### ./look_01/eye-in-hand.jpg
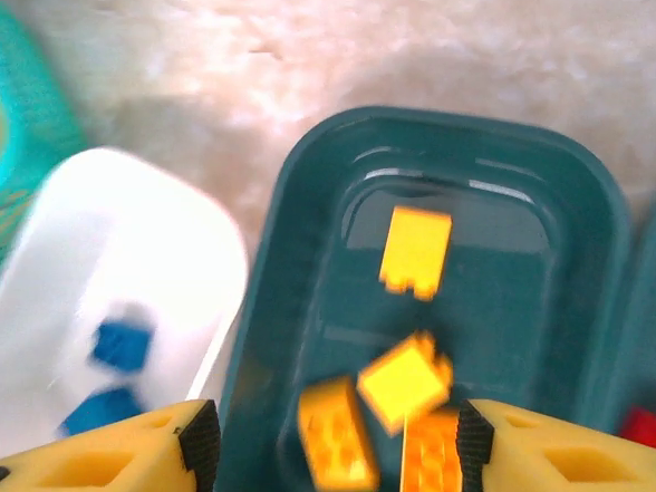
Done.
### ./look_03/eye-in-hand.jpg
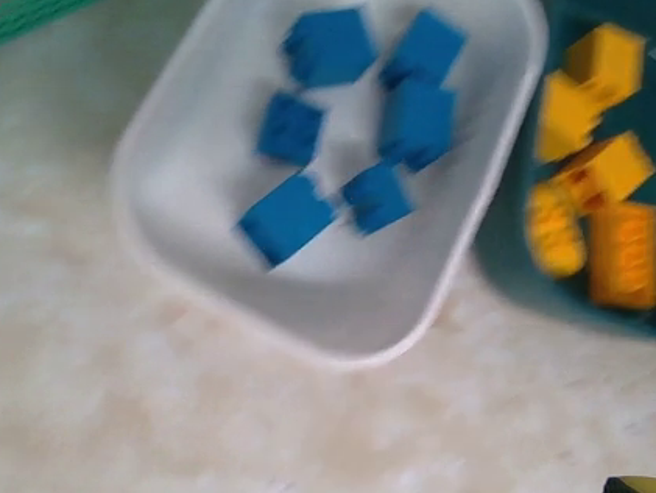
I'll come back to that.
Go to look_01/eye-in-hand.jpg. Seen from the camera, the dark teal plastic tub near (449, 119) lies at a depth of 0.207 meters.
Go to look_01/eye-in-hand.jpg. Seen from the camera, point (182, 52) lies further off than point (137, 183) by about 0.050 meters.
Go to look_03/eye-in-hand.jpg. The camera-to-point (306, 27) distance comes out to 0.339 meters.
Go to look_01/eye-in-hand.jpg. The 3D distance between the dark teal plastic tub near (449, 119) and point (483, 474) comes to 0.166 meters.
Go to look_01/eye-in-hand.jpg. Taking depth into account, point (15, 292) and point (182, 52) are 0.210 meters apart.
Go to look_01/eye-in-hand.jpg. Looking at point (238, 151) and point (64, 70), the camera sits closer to point (238, 151).
